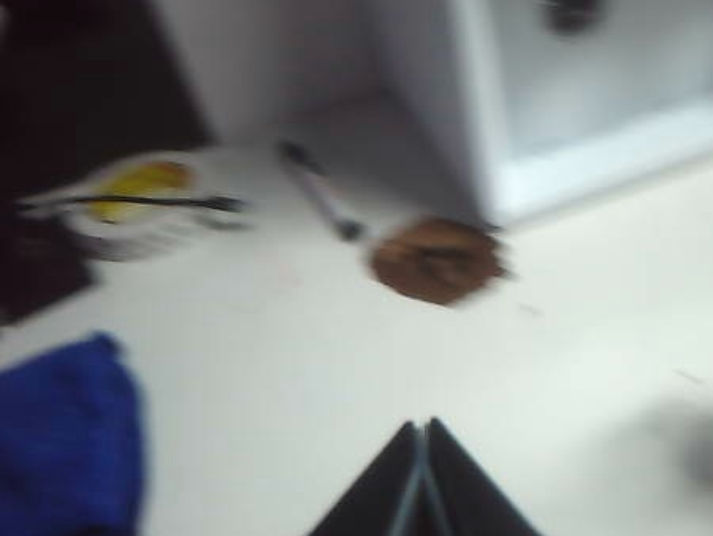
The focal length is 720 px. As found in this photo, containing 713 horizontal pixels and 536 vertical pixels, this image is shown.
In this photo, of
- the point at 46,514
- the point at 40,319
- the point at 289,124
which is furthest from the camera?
the point at 289,124

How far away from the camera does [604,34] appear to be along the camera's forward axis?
0.47 m

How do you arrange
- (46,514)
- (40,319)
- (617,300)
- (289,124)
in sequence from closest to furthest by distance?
(46,514), (617,300), (40,319), (289,124)

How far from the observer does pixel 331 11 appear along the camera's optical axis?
0.67 metres

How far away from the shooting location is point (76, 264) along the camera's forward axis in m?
0.60

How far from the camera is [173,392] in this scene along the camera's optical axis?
48.1cm

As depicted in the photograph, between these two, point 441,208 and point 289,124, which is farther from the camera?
point 289,124

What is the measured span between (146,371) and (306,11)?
1.179ft

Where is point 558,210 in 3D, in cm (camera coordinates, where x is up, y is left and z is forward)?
(4.2, -14.6, 50.9)

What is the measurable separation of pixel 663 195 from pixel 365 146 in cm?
26.4

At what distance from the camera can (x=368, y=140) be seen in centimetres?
65.2

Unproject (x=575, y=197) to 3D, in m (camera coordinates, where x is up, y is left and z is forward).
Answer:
(0.051, -0.157, 0.502)

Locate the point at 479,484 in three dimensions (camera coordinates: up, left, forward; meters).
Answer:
(-0.025, -0.014, 0.081)

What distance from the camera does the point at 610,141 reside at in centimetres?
52.4

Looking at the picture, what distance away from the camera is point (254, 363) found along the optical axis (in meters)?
0.48

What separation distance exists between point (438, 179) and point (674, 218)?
0.611ft

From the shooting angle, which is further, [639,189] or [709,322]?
[639,189]

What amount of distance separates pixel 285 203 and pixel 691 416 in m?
0.36

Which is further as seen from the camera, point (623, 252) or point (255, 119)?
point (255, 119)

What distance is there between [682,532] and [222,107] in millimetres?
554

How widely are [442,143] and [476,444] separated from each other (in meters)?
0.26

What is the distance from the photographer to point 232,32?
0.67 metres

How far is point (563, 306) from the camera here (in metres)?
0.44
